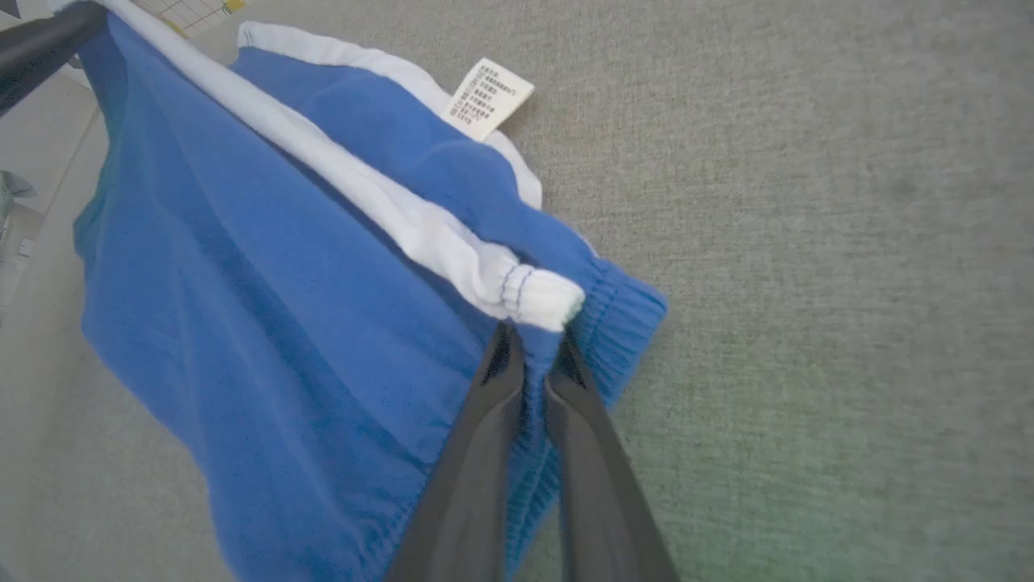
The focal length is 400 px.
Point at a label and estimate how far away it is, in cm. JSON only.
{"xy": [486, 97], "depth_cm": 13.5}
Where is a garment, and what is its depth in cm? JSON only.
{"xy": [242, 283], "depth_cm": 14.7}
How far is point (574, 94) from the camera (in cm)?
13.5
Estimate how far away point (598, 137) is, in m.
0.13
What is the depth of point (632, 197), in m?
0.12
